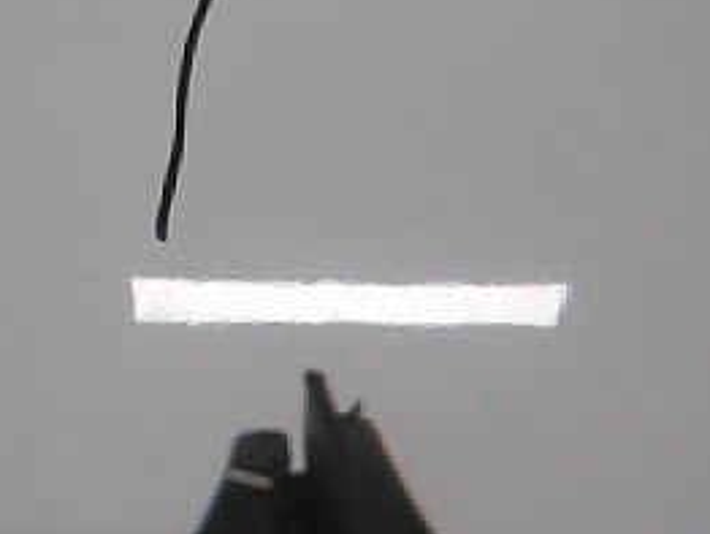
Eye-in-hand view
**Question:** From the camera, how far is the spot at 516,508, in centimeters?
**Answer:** Around 37.7 centimetres

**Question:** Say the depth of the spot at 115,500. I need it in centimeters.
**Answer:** Around 36.9 centimetres

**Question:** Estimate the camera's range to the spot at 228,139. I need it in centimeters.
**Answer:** Around 38.4 centimetres

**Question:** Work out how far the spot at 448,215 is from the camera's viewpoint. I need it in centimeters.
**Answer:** Around 38.6 centimetres

